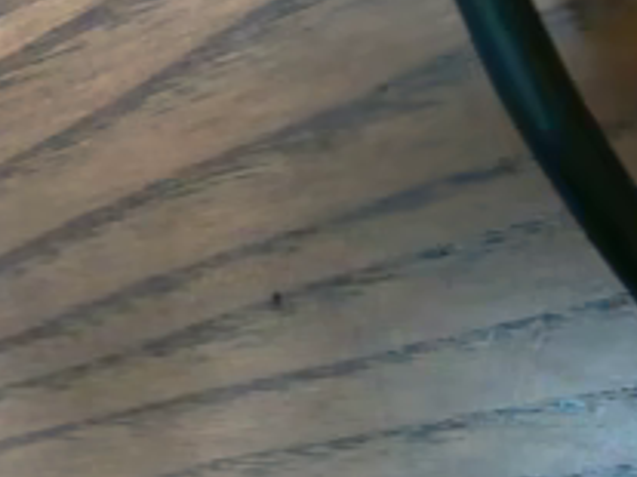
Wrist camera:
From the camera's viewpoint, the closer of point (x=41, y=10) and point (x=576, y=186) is point (x=576, y=186).
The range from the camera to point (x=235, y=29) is 4 in.
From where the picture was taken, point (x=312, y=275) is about 4 in away.
